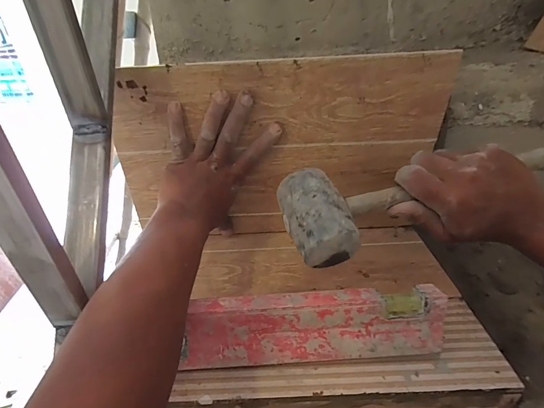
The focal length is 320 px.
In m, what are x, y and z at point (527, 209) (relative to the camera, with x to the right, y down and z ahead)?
(0.229, 0.006, 0.296)

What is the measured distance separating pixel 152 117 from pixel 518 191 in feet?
1.25

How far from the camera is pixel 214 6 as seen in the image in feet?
1.77

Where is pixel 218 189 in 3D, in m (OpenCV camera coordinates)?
(-0.063, -0.017, 0.369)

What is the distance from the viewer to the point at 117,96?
0.35 meters

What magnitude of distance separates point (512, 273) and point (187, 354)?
0.44 meters

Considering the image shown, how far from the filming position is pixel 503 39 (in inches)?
23.27

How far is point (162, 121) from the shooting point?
376 millimetres

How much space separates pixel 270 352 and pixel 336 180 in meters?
0.23

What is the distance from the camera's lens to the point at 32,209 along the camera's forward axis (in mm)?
189

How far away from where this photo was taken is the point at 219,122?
1.203 feet

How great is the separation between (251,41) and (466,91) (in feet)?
1.17

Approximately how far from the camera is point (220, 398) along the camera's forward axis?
273 millimetres

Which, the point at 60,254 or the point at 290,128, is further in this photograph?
the point at 290,128

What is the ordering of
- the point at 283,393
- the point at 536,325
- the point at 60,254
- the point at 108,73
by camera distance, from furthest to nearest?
the point at 536,325, the point at 108,73, the point at 283,393, the point at 60,254

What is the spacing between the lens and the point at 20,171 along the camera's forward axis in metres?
0.18

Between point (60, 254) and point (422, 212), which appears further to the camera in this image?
point (422, 212)

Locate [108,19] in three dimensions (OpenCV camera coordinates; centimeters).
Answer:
(-16.9, -18.9, 32.6)

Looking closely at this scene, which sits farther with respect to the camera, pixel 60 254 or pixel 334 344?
pixel 334 344

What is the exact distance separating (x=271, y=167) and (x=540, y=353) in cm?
36.2

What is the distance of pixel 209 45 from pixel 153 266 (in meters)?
0.47

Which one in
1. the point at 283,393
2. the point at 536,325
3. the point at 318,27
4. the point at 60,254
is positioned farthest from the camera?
the point at 318,27

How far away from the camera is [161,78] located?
34.8 centimetres
